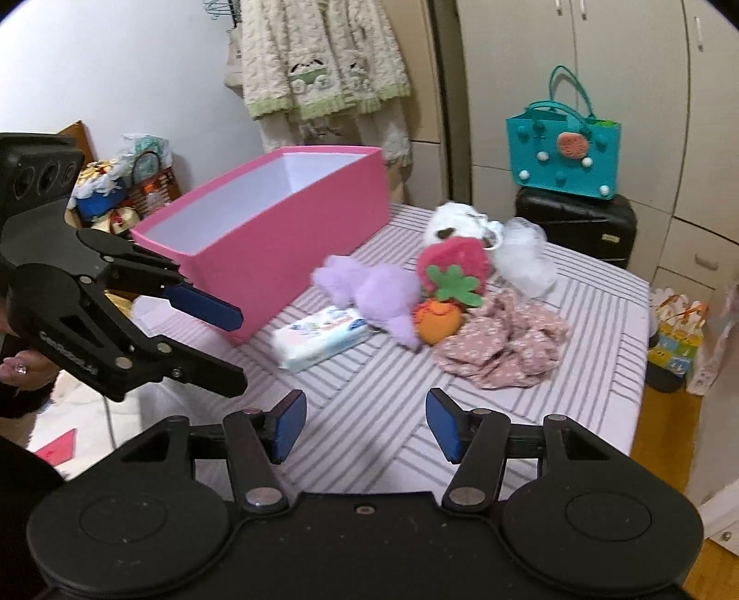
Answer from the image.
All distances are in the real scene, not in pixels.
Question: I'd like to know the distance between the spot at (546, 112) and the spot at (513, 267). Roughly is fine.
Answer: 780 mm.

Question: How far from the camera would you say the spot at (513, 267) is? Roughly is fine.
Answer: 297 mm.

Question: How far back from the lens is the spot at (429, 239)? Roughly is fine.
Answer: 340 mm.

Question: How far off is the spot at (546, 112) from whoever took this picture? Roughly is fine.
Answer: 731 mm.

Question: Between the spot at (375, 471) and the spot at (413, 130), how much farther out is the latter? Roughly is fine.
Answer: 981 mm.

